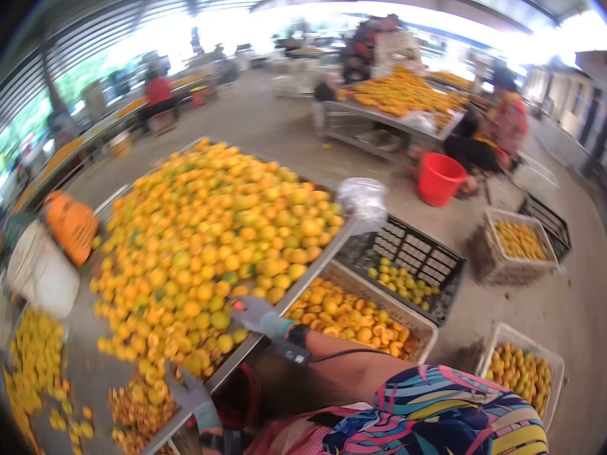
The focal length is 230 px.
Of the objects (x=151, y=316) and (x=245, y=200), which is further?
(x=245, y=200)

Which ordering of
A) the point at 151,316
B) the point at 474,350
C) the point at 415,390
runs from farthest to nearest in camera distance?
the point at 474,350 > the point at 151,316 > the point at 415,390

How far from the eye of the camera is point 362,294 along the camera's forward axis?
79.1 cm

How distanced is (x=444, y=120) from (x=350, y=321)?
5.264 ft

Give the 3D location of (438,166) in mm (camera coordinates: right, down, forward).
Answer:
(805, -376, 1203)

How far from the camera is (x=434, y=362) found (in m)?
0.752

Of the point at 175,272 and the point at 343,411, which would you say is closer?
the point at 343,411

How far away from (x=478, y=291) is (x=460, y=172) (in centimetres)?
74.0

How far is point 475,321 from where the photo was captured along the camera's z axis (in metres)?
0.858

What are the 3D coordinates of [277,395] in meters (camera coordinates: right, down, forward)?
(-0.081, 0.482, 0.544)

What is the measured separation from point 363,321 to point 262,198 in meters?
0.527

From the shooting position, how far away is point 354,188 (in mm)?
757

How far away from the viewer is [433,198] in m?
1.300

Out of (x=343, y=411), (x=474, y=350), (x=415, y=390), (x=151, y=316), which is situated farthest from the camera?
(x=474, y=350)

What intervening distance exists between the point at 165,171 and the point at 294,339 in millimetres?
862

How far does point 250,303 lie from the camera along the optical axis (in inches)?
18.58

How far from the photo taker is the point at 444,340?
32.32 inches

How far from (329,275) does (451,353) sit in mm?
649

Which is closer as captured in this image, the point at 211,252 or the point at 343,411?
the point at 343,411

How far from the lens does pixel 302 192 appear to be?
73.9 cm

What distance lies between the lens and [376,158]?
1.714 metres

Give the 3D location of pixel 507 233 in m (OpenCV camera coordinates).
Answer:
(1.111, 0.019, 0.916)

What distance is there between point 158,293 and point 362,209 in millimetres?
667
